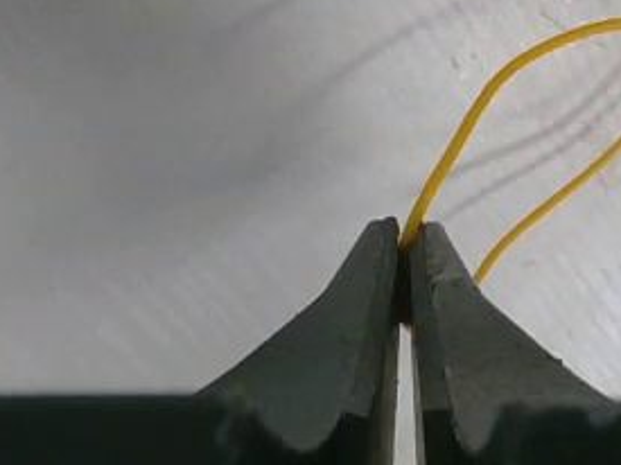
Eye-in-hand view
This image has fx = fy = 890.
Prompt: The spot at (269, 34) is less than 32 centimetres from camera, true? Return a boolean.
Response: True

Prompt: The spot at (436, 366) is less than 5 centimetres from camera, true? Return a boolean.
Response: False

Prompt: The spot at (220, 181) is less than 13 centimetres from camera, true? Return a boolean.
Response: False

